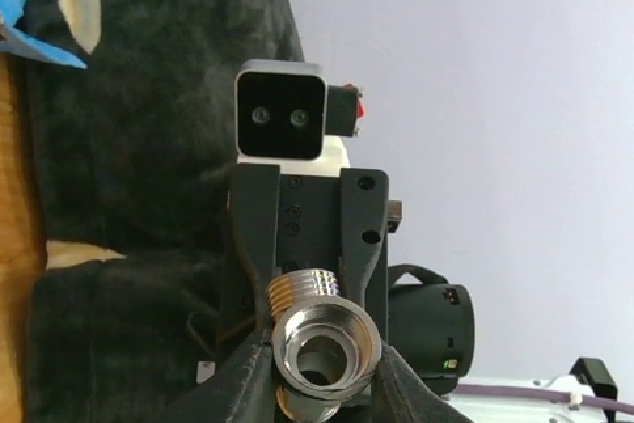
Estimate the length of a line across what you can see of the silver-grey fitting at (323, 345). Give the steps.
Actual span ≈ 2.5 cm
Opposite edges: (274, 350), (380, 340)
Span in pixels = √((380 - 274)² + (350 - 340)²) = 106 px
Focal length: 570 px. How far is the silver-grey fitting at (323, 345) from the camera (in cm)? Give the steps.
Distance = focal length · actual span / span in pixels = 570 · 2.5 / 106 = 13.4 cm
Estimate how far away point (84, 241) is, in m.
0.416
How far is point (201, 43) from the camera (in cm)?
44.2
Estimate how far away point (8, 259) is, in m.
0.387
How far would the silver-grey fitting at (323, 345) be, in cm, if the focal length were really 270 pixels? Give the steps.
Distance = focal length · actual span / span in pixels = 270 · 2.5 / 106 = 6.4 cm
